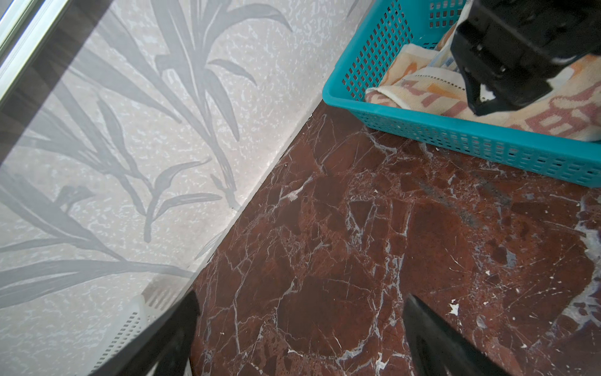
How far do the arm's fingertips sit from the cloth @ x=422, y=84?
approx. 0.31 m
